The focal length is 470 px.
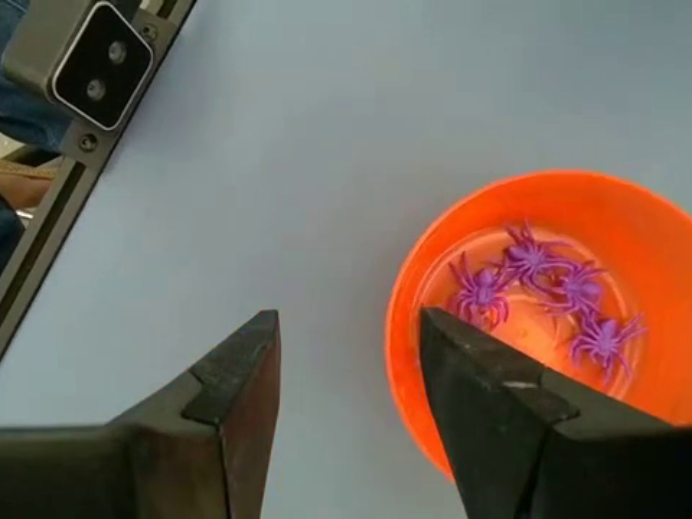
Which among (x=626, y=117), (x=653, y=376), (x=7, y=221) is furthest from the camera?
(x=7, y=221)

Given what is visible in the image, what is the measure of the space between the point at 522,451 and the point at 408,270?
10.2 centimetres

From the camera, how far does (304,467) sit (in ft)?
0.669

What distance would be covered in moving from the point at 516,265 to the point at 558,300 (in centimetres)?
2.2

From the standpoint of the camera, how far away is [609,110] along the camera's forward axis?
214 millimetres

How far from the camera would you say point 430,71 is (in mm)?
217

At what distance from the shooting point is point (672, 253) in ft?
0.579

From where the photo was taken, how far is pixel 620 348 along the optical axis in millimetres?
201

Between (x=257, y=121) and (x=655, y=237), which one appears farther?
(x=257, y=121)

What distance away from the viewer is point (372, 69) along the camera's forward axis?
218 mm

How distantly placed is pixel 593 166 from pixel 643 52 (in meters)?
0.055

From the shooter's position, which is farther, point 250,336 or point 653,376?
point 653,376

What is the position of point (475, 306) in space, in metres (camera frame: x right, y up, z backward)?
(0.053, -0.020, -0.202)

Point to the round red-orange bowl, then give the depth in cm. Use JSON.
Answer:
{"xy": [565, 317], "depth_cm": 20.4}

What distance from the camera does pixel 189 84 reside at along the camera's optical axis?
0.719ft

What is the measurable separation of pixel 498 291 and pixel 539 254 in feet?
0.076

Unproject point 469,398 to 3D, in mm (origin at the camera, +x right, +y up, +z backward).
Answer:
(21, -24, -83)

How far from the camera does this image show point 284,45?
220 mm
